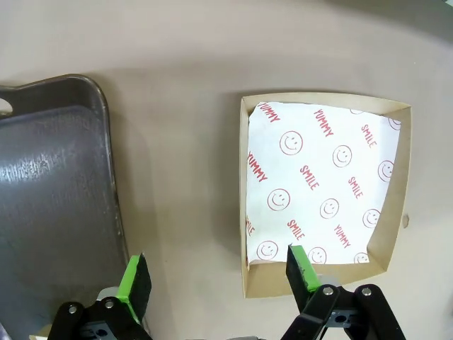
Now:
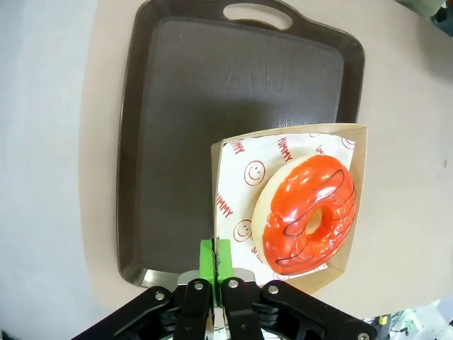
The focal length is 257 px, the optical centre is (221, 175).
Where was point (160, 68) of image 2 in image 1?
out of view
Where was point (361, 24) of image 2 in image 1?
[137, 24]
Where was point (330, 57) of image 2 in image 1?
[77, 123]
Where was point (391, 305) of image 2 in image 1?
out of view
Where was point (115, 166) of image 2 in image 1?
out of view
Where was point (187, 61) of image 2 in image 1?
out of view
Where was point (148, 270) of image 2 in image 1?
out of view
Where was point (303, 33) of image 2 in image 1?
[27, 105]
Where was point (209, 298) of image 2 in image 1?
on the gripper
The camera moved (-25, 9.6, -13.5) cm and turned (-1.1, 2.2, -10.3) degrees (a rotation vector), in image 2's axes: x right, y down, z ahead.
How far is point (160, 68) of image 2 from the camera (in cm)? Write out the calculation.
Match in image 1: out of view, so can't triangulate
Estimated depth ≈ 29.3 cm
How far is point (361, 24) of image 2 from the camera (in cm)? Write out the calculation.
Match in image 1: (137, 24)
Lens distortion: too large to triangulate
Estimated depth ≈ 28.9 cm
